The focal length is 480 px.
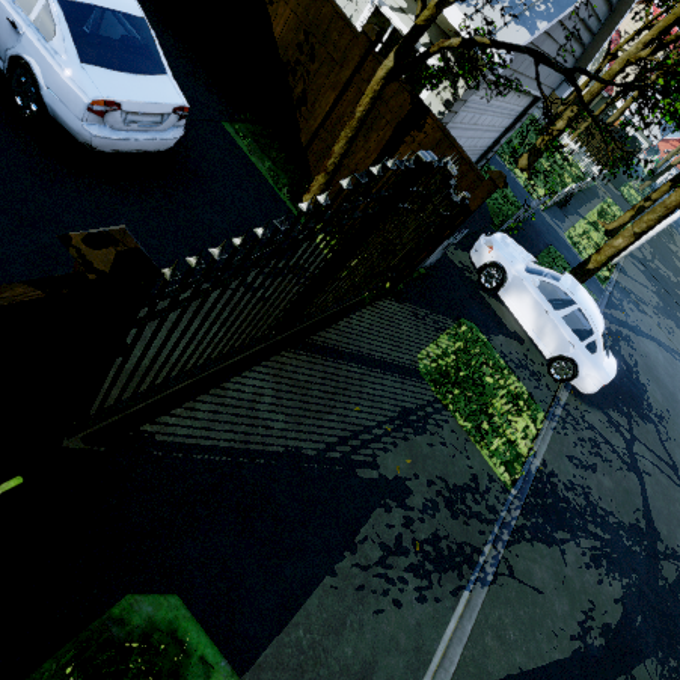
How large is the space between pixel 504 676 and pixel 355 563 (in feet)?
8.22

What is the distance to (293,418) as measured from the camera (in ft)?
19.3

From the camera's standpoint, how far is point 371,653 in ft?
15.5

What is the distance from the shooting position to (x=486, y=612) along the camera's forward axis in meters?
6.07

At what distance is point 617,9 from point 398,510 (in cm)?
1209

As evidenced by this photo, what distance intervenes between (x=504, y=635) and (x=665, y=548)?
6.45m

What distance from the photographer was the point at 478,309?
11196mm

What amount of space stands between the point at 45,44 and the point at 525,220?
1608 cm

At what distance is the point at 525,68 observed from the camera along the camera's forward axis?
10.7m

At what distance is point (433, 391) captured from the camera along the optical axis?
8.17 meters

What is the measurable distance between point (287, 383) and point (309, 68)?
5.79 metres

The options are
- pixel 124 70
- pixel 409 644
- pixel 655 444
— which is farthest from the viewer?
pixel 655 444

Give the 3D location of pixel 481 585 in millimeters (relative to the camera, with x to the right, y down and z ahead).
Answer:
(1937, 3376, 6323)

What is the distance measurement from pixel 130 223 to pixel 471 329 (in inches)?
276

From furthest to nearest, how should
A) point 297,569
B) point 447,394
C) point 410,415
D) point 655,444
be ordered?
point 655,444
point 447,394
point 410,415
point 297,569

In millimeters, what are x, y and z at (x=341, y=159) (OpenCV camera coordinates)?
(13, -2891, 8253)

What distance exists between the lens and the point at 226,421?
17.3ft

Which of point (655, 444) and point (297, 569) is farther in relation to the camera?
point (655, 444)

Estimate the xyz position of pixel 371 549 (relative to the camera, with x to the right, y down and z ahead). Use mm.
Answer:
(373, 2486, 5458)

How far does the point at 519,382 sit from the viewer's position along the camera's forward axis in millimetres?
10475

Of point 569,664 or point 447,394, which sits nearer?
point 569,664

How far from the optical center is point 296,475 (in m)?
5.40

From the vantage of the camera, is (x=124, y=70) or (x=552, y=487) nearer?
(x=124, y=70)
